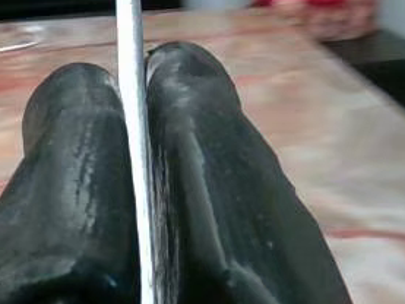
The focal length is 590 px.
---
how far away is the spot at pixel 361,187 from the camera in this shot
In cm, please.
39.6 cm
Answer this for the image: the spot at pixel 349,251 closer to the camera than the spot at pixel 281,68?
yes
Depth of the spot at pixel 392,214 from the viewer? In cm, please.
36.9 cm
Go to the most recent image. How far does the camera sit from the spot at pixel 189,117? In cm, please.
8.1 cm
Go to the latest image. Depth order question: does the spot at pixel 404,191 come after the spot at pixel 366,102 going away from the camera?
no
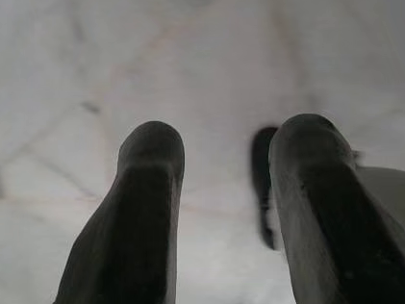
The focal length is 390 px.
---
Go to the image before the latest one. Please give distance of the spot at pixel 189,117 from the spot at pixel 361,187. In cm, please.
33.2 cm
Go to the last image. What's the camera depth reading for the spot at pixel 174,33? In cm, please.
58.7 cm
